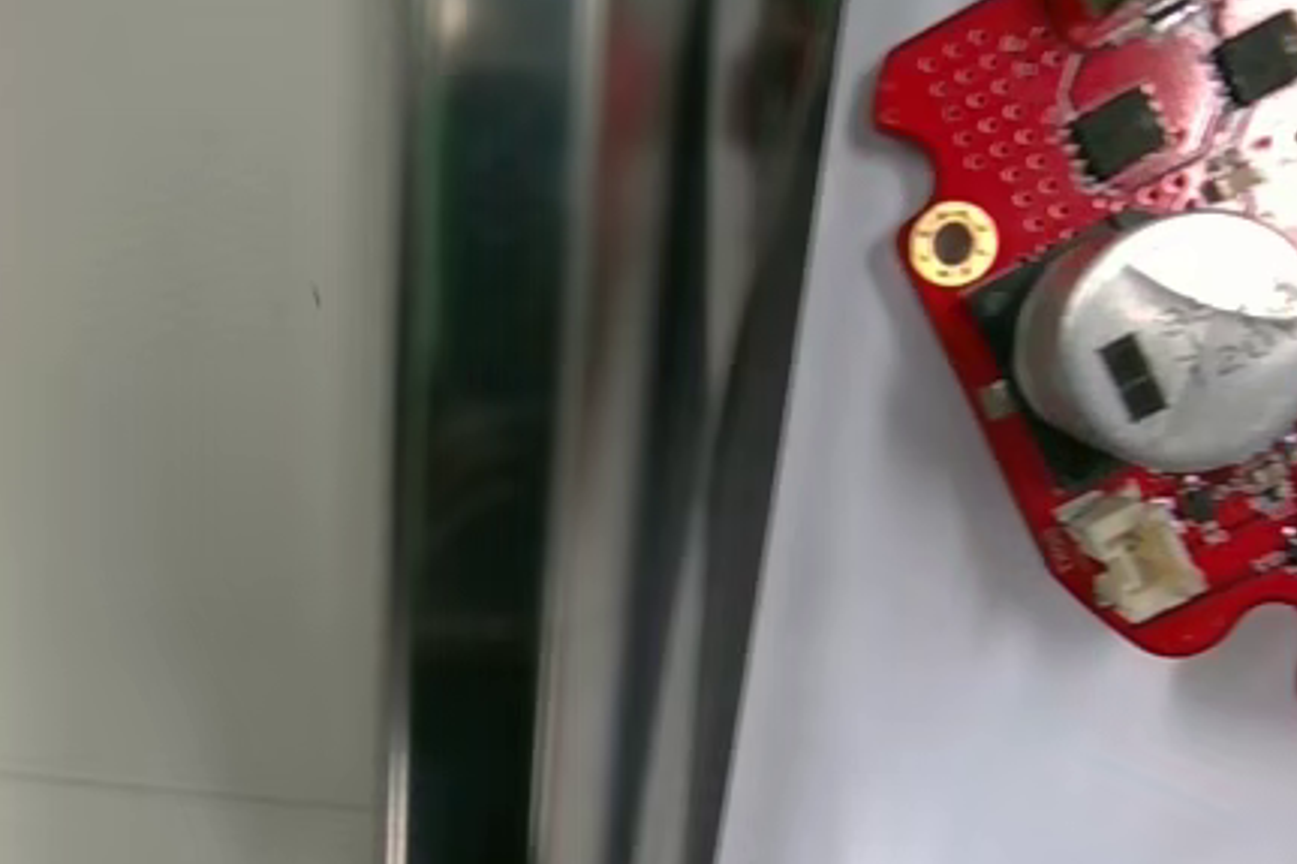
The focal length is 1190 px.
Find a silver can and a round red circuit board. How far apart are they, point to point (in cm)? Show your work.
Silver can: pixel (1184, 344), depth ≈ 7.1 cm
Round red circuit board: pixel (1015, 94), depth ≈ 8.4 cm
Gap in the image plane ≈ 2.1 cm
Depth gap = 8.4 − 7.1 = 1.3 cm
Distance = √(gap in the image plane² + depth gap²) = √(2.1² + 1.3²) = 2.5 cm
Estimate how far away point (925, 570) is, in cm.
10.1
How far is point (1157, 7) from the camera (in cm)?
8.2
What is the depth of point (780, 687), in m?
0.105
